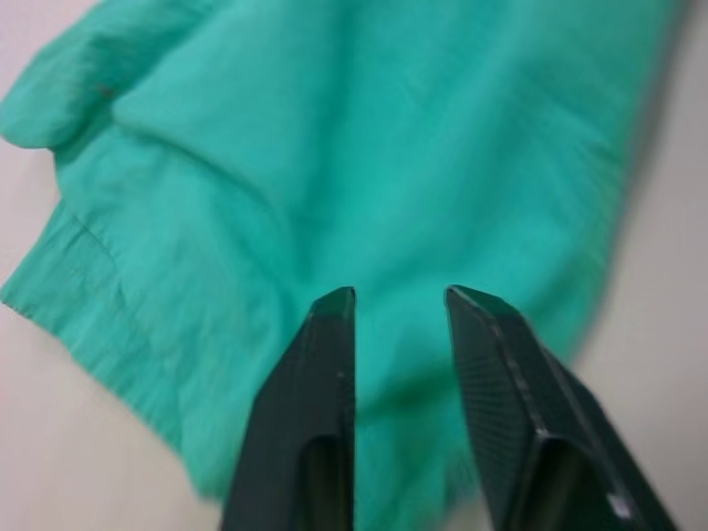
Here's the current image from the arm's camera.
[request] Please tell me whether the point at 107,409 or the point at 276,287 is farther from the camera.
[reply] the point at 107,409
[request] distance from camera to the fabric at 222,166? No need to be exact. Spell it out.
[reply] one hundred sixty millimetres
[request] Give the 3D distance separating the point at 120,311 and the fabric at 222,166. No need to be exact. Spell it out.
[reply] seventy-eight millimetres
[request] Looking at this photo, what's the depth of the point at 97,141? No need to be exact. Spell it out.
[reply] one hundred ninety-eight millimetres
[request] Is the point at 138,294 nearer to the camera than the point at 385,252, or the other way round?
[reply] the point at 385,252
[request] Quick one: depth of the point at 563,323? No need to be exact. Spell it out.
[reply] one hundred seventeen millimetres
